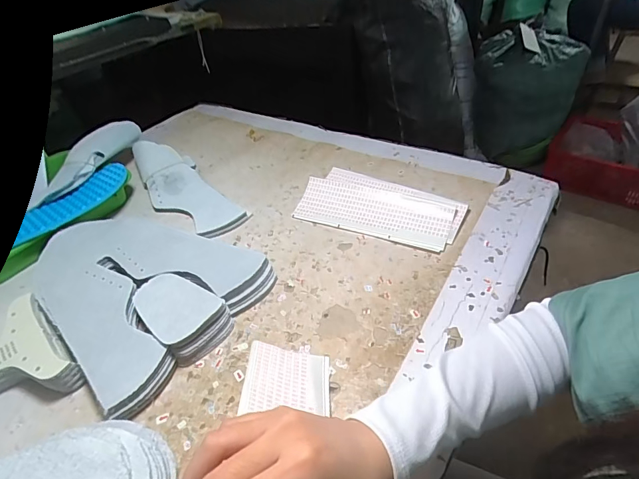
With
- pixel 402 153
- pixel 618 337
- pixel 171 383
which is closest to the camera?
pixel 618 337

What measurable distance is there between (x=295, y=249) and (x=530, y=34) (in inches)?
65.59

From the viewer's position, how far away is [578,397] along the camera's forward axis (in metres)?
0.296

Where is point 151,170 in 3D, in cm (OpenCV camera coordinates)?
(-27.5, -11.3, 65.1)

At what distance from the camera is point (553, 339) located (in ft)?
1.028

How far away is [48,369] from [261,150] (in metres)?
0.437

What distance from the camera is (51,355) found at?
0.375 m

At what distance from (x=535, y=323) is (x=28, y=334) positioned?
1.553ft

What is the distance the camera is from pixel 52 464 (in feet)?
0.911

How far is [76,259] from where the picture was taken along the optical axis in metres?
0.480

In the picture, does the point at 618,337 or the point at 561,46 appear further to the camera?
the point at 561,46

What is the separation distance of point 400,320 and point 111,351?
0.925ft

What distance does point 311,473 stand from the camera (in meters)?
0.193

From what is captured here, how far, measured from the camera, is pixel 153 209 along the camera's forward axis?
23.12 inches

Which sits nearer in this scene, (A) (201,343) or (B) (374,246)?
(A) (201,343)

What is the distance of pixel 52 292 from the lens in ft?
1.443

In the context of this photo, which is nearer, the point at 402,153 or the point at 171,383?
the point at 171,383

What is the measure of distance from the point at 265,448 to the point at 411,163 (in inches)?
19.59

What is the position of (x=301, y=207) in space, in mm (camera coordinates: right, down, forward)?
(-24, -44, 550)

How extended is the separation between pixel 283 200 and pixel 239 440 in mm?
396

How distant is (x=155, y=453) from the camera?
0.298 meters

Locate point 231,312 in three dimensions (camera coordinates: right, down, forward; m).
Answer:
(-0.094, 0.078, 0.424)

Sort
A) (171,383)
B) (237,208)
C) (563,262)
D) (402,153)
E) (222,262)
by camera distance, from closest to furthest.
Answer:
(171,383)
(222,262)
(237,208)
(402,153)
(563,262)
